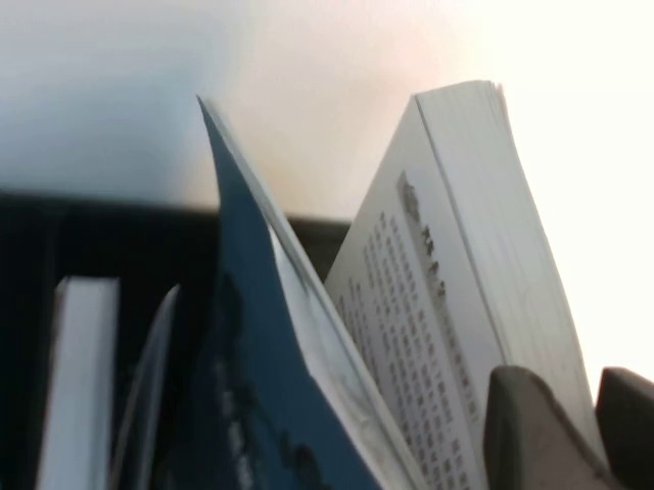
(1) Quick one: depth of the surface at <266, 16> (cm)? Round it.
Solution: 22
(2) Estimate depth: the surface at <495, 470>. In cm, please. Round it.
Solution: 11
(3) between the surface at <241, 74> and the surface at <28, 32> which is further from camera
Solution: surface at <241, 74>
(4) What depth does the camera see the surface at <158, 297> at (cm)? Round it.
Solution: 26
